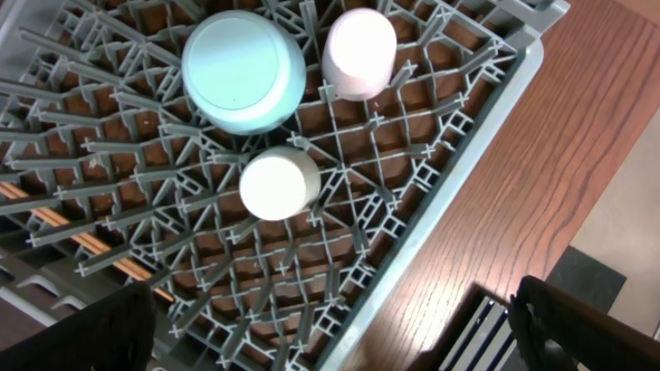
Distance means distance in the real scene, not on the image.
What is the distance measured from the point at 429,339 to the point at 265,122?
0.314 metres

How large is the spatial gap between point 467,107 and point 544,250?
19.0 centimetres

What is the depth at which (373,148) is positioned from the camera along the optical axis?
40.4cm

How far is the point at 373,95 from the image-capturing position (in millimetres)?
387

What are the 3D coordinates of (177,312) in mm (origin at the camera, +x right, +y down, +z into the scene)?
(-178, 147, 421)

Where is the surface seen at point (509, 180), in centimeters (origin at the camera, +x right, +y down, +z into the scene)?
(20.6, -0.6, 41.4)

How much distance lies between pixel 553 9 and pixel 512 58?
7.6 centimetres

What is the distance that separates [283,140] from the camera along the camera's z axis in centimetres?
40.7

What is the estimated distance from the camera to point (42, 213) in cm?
41.1

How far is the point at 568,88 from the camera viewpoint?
1.321 feet

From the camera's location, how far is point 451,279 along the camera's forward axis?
0.426 m

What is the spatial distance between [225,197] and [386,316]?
0.774 feet

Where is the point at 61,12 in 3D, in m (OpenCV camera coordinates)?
(-0.305, -0.197, 0.403)

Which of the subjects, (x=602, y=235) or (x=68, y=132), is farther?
(x=602, y=235)

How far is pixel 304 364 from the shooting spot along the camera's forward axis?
1.397ft

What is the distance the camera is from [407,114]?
39.9 cm

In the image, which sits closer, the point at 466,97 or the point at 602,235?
the point at 466,97

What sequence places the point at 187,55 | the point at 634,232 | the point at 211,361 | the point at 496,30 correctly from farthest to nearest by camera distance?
the point at 634,232 → the point at 211,361 → the point at 496,30 → the point at 187,55

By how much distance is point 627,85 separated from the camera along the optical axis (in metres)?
0.401

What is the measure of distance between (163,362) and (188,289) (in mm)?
84

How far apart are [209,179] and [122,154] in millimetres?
111

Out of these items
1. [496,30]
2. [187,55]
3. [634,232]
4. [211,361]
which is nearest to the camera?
[187,55]
